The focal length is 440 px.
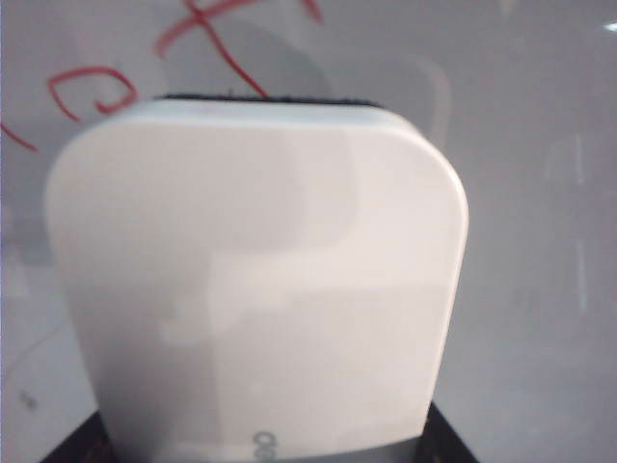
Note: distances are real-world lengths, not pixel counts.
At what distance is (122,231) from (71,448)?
4.3 centimetres

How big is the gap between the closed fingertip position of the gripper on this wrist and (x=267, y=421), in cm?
1.1

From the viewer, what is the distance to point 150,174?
0.216ft

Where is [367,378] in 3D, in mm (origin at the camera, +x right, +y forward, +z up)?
(10, 82, -28)

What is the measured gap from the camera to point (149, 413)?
8.3 cm

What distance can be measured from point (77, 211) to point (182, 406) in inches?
1.61

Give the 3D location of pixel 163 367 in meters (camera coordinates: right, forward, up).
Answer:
(-0.027, 0.079, -0.025)

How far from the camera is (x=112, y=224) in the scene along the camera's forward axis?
2.70 inches

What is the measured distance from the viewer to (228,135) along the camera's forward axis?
65 mm

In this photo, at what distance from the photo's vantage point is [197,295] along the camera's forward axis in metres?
0.074

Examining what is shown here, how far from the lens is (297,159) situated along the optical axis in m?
0.067

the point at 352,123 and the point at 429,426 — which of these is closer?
the point at 352,123

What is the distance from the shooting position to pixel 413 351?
0.081 m

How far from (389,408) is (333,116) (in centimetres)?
5.6

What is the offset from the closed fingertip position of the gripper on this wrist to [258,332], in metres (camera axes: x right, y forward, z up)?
(-0.001, -0.018, 0.019)

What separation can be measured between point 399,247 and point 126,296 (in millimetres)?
46

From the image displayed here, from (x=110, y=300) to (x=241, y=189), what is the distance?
3.0 cm

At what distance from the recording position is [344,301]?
0.249ft

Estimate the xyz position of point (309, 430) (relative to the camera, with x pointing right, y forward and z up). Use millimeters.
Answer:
(-1, 86, -39)

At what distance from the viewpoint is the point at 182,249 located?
0.233ft

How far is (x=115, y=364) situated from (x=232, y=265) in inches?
1.15

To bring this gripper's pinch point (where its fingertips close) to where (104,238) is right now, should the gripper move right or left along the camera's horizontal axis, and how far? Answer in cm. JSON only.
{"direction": "left", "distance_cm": 2.4}
